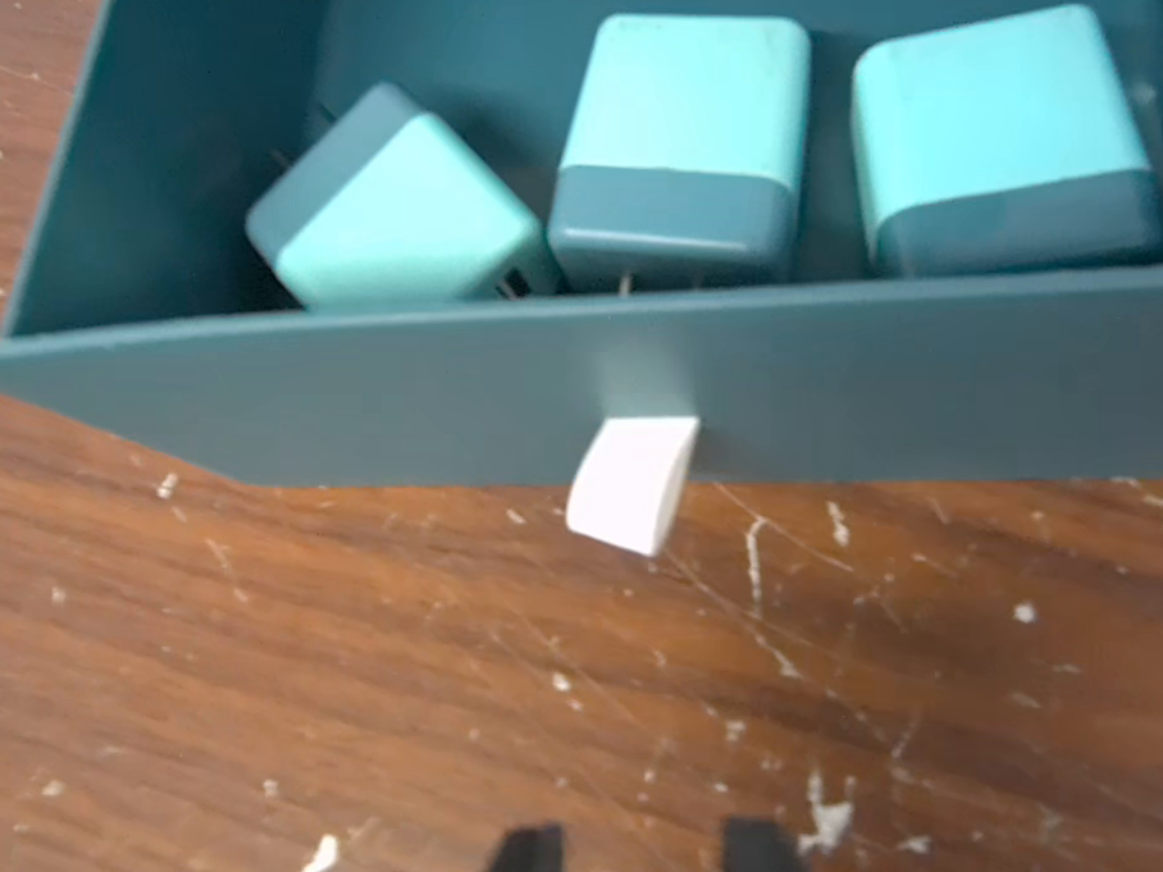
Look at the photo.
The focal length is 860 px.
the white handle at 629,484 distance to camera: 123 mm
